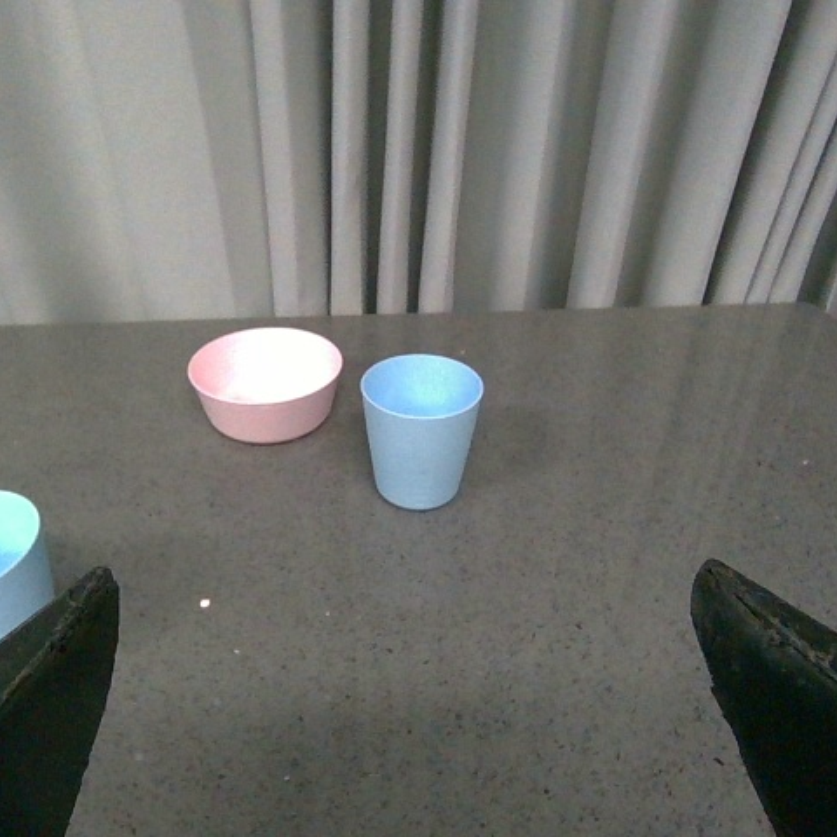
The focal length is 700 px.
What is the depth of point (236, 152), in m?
0.619
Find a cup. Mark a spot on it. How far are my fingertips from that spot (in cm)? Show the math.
Where the fingertips would meet: pixel (400, 583), depth: about 10.0 cm
Cup: pixel (421, 396), depth: about 46.9 cm
Forward = object depth - fingertip depth = 46.9 - 10.0 = 36.9 cm
Right of the fingertips: about 4.3 cm
Down from the fingertips: about -4.3 cm
Total distance = sqrt(forward^2 + right^2 + down^2) = sqrt(36.9^2 + 4.3^2 + (-4.3)^2) = 37.4 cm
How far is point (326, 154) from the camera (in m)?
0.628
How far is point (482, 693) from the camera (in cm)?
34.1
